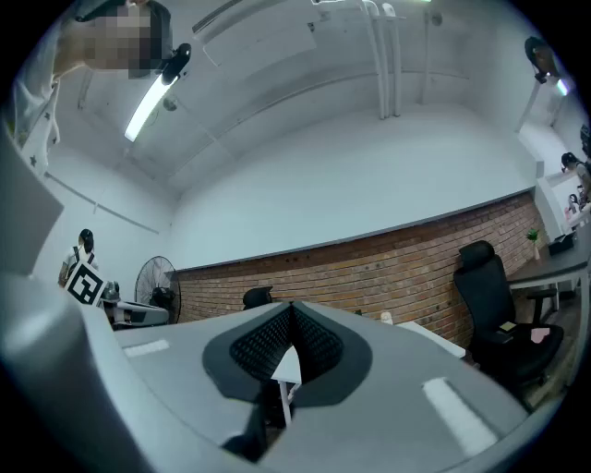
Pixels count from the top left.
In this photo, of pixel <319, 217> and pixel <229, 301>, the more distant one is pixel <229, 301>.
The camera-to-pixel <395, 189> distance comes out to 0.95 m.
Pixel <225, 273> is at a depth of 1.45 m.
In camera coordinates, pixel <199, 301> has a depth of 1.47 m.
